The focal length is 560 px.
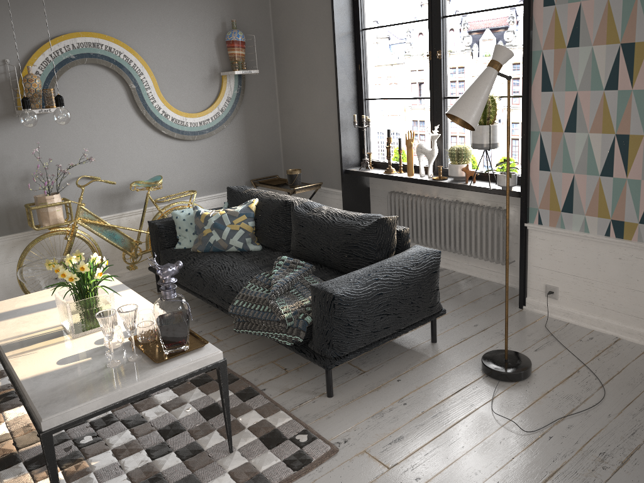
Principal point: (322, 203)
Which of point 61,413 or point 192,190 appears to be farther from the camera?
point 192,190

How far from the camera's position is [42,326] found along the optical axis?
2716 mm

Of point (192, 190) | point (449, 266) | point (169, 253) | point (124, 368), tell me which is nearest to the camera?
point (124, 368)

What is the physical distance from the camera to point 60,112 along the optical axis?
97.8 inches

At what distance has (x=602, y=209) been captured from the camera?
324 cm

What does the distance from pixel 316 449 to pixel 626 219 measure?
2.13 metres

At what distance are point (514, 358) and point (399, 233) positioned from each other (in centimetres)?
94

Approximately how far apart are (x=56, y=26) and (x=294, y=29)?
2.01 m

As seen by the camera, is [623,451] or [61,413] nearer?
[61,413]

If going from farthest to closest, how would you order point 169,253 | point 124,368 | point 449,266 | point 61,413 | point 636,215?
point 449,266 → point 169,253 → point 636,215 → point 124,368 → point 61,413

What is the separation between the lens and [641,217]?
10.1 feet

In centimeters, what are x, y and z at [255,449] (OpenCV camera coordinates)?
(-30, 109, 247)

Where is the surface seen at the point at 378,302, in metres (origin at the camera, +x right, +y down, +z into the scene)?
(0.29, 0.51, 2.87)

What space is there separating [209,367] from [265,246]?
73.2 inches

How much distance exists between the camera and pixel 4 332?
2.67 meters

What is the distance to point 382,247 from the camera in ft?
10.7

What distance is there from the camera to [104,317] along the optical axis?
220 centimetres

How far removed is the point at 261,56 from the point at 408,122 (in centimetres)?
4111

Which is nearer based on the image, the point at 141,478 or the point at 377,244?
the point at 141,478

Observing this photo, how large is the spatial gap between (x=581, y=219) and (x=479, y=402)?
4.37 ft

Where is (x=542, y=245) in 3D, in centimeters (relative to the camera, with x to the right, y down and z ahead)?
(142, 27, 358)

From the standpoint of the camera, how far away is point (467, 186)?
3959 millimetres

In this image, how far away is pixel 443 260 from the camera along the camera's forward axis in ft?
15.2
